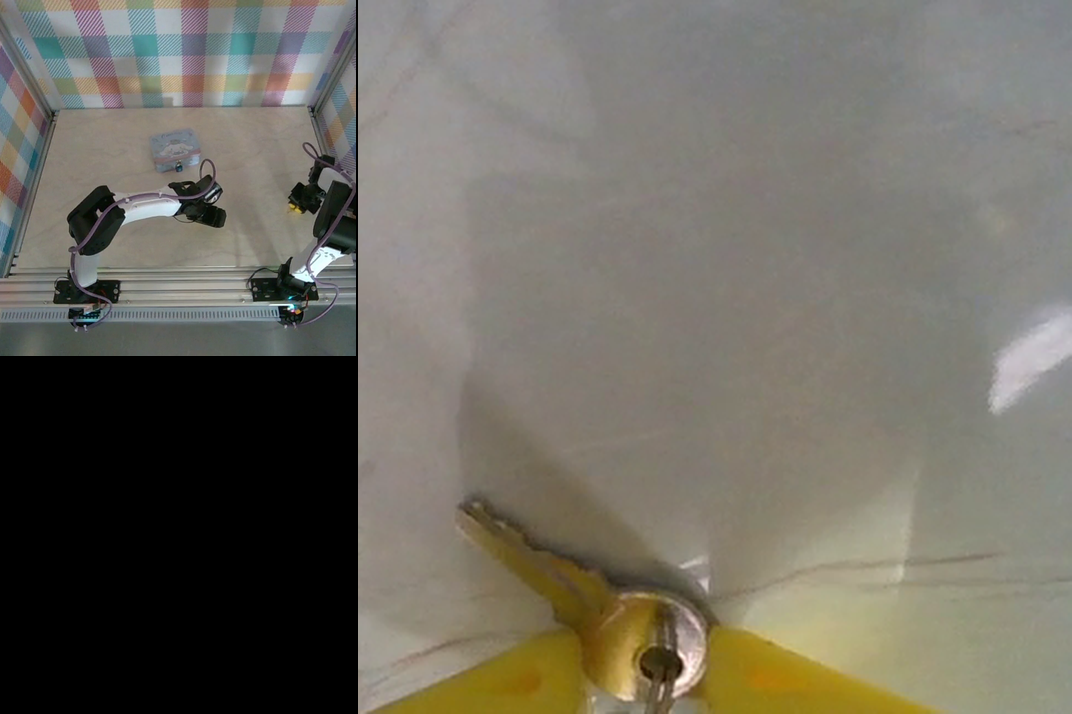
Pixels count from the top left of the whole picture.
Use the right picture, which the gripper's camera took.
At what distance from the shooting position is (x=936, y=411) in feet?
0.264

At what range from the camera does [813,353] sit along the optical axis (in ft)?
0.256

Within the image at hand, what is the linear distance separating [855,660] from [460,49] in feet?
0.234

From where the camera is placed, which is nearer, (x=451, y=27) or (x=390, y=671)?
(x=451, y=27)

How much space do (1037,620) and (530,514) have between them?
5.2 centimetres

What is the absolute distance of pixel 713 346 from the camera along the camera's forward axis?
78 mm

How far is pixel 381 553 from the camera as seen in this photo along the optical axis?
87 mm

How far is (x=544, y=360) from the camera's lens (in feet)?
0.257

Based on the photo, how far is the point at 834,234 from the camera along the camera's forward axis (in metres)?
0.074

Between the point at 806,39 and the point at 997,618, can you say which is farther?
the point at 997,618

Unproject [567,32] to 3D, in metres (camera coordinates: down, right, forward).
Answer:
(-0.025, -0.011, 0.067)

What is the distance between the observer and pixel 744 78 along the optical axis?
0.068 meters

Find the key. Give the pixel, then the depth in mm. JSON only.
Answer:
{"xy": [576, 585], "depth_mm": 88}

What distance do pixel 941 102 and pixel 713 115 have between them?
18 mm

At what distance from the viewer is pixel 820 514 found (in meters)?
0.085

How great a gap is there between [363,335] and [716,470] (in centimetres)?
3.5

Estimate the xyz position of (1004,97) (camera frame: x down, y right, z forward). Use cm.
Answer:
(-2.0, 2.2, 6.9)
